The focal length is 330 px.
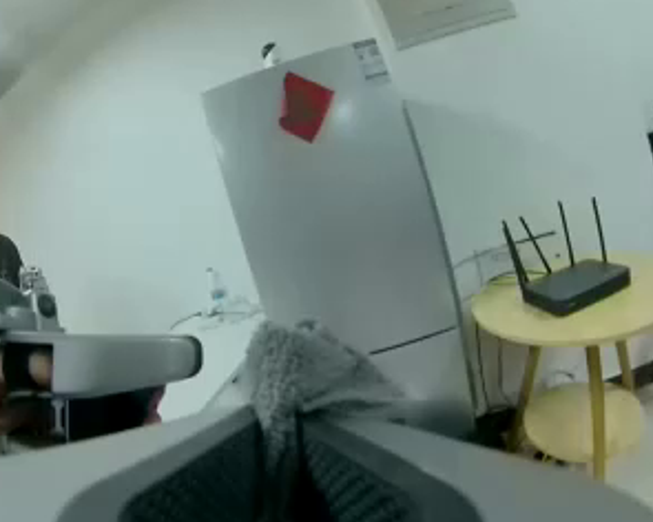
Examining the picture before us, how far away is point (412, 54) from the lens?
108.9 centimetres

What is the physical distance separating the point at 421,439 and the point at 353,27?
60.19 inches

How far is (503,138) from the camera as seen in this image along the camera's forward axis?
43.45 inches

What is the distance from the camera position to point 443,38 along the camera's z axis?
41.58 inches

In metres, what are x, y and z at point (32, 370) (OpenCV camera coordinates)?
(-0.165, 0.066, 0.144)

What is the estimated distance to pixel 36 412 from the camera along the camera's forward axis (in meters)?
0.159

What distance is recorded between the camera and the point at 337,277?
920 mm

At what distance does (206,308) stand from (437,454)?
1.679m

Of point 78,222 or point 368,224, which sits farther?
point 78,222

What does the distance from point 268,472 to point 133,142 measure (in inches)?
74.12

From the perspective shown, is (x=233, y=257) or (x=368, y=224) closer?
(x=368, y=224)

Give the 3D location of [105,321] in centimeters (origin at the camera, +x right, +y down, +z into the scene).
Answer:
(-136.2, 40.0, 179.6)

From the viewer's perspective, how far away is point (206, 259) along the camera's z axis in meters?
1.566

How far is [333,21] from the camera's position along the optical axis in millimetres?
1226

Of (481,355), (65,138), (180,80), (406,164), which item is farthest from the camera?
(65,138)

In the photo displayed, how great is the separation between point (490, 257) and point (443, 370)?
480 millimetres

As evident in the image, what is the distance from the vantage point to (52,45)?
4.998 feet
